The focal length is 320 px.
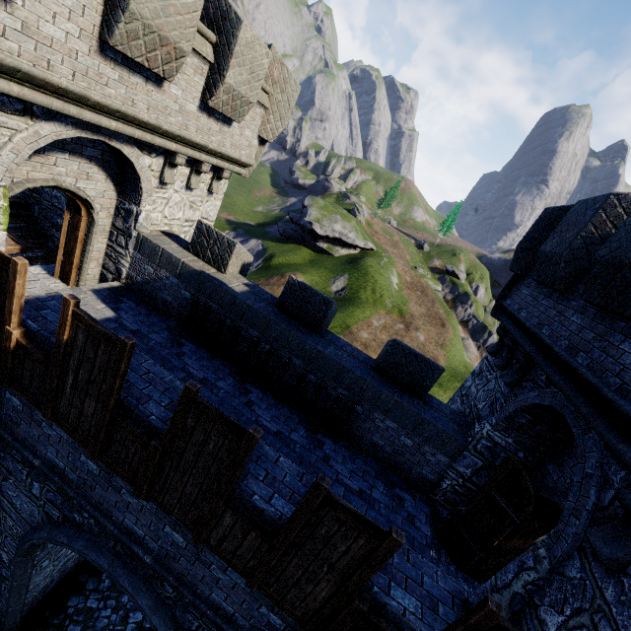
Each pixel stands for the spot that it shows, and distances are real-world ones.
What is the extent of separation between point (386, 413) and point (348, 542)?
3.91 metres

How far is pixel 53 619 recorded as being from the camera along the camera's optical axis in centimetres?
987

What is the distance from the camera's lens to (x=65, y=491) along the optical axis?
230 inches

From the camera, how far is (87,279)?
890 centimetres

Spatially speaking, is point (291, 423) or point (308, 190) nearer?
point (291, 423)

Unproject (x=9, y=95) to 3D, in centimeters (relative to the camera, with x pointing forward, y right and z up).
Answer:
(468, -454, 327)

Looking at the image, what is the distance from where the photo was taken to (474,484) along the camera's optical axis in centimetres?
693

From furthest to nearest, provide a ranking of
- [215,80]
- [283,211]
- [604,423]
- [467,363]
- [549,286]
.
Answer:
[283,211] → [467,363] → [215,80] → [549,286] → [604,423]

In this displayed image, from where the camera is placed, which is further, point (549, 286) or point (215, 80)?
point (215, 80)

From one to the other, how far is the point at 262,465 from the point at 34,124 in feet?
22.6

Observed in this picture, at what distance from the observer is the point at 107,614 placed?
34.5 feet

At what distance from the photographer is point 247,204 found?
6869 centimetres

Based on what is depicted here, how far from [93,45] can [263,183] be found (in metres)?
77.2

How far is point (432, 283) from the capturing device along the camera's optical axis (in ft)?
179

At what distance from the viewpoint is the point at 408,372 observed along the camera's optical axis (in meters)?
7.53

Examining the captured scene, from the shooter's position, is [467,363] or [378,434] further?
[467,363]

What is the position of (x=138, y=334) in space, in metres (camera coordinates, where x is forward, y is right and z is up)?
(7.58, -4.25, -0.46)

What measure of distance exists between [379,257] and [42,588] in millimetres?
47404

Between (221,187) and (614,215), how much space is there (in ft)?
33.3

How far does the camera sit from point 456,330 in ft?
142

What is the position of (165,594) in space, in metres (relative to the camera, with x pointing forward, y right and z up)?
(6.30, -3.00, -5.56)

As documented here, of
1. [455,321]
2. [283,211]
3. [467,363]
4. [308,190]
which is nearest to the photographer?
[467,363]

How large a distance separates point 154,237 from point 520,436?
9.91m
